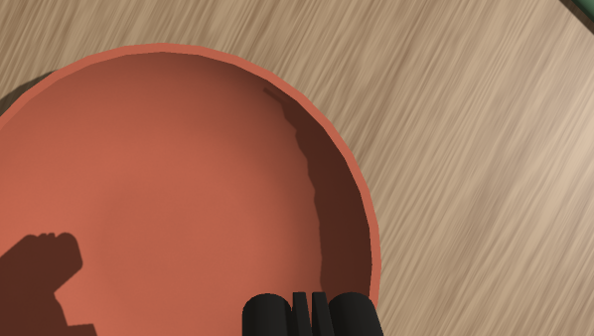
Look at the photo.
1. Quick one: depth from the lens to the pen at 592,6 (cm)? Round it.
Approximately 25 cm.
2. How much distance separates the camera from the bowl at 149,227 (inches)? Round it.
Approximately 10 in.
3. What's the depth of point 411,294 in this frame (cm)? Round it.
Approximately 25 cm.
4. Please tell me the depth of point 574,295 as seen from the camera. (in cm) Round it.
Approximately 26 cm.
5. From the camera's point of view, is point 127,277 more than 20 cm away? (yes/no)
Yes.
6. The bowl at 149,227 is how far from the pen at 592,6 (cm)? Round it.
Approximately 18 cm.
